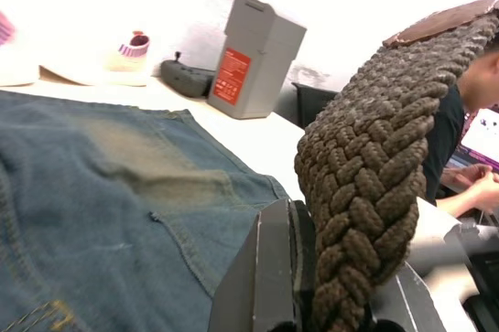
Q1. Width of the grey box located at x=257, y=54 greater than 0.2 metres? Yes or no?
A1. no

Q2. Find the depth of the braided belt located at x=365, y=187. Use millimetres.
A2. roughly 61 millimetres

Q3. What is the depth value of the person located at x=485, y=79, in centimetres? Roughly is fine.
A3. roughly 92 centimetres

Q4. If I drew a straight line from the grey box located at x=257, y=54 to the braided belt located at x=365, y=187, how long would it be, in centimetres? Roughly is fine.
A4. roughly 57 centimetres

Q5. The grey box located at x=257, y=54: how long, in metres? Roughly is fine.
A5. roughly 0.18 metres

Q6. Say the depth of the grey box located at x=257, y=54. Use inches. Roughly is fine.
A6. roughly 23 inches

